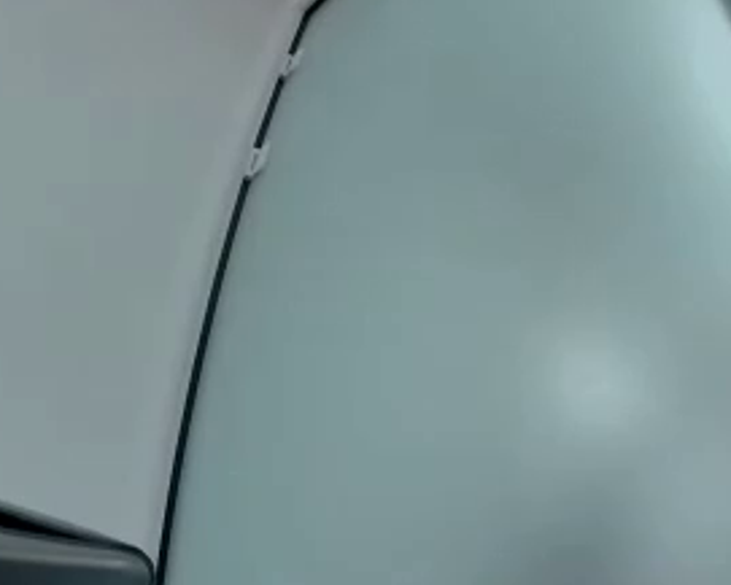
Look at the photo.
Find the depth of the pane @ (565, 346).
a: 24.7 centimeters b: 13.1 centimeters
=> a
Along the viewing direction, how far away is the point at (357, 465)?
a: 18.9 centimeters b: 64.0 centimeters c: 10.2 centimeters d: 34.7 centimeters
=> d
Which is closer to the camera if you compare the point at (532, 362) and the point at (546, 502)?
a: the point at (546, 502) b: the point at (532, 362)
=> a
How far does the camera sit from the point at (335, 297)?
a: 47.5 centimeters b: 96.6 centimeters c: 399.2 centimeters d: 196.3 centimeters
=> a
